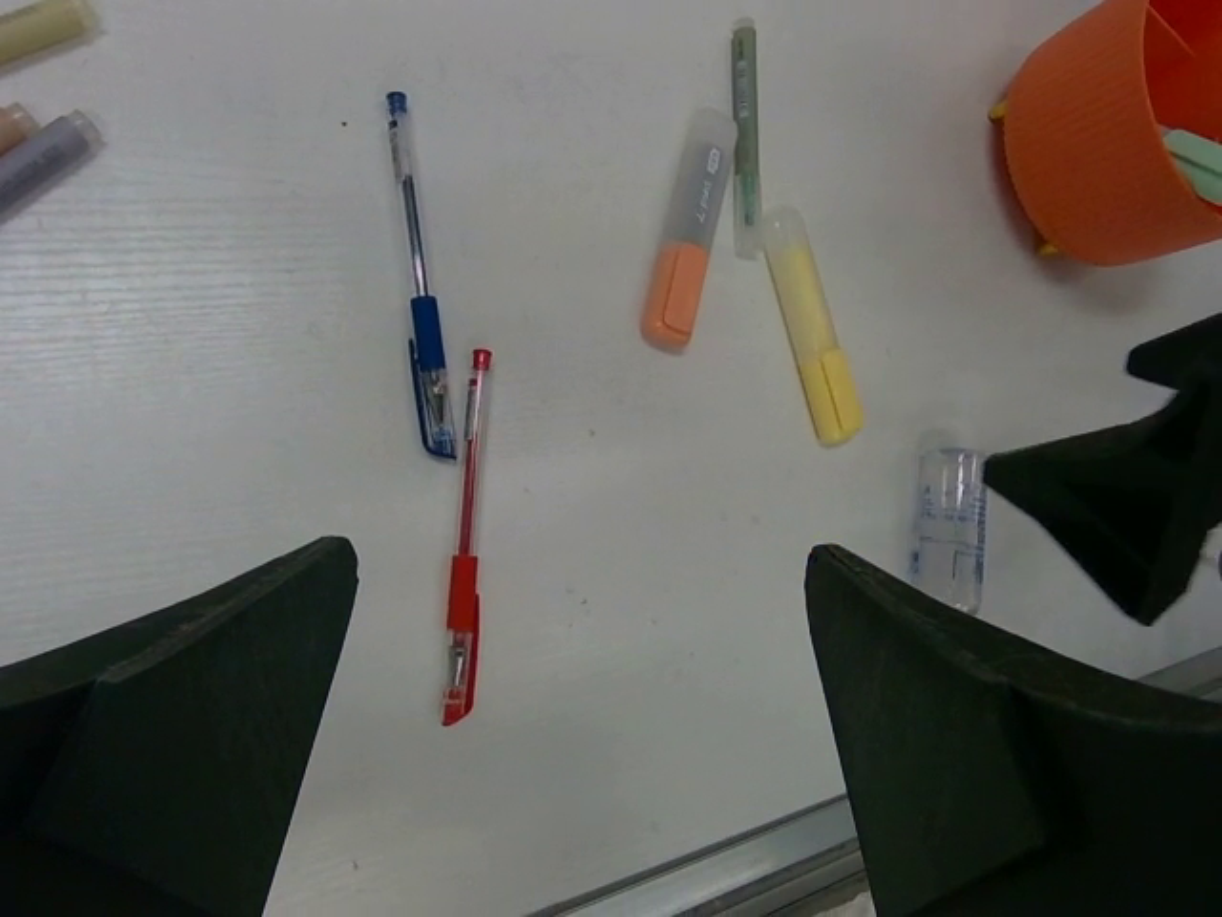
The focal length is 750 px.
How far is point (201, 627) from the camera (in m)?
0.10
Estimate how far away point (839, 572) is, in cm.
12.9
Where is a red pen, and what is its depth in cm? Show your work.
Position in the image: (464, 564)
Edges: (458, 719), (476, 349)
Span in the image = sqrt((476 - 458)^2 + (719 - 349)^2) = 370 px
Actual span ≈ 14.7 cm
Depth = focal length * actual span / span in the image = 750 * 14.7 / 370 = 29.8 cm
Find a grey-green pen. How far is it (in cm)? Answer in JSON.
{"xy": [745, 29], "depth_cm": 37.1}
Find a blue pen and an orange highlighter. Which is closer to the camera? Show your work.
Blue pen: pixel (426, 354), depth ≈ 29.3 cm
Orange highlighter: pixel (707, 163), depth ≈ 35.0 cm
Compare the depths: 29.3 < 35.0
Answer: blue pen
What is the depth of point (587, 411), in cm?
32.7
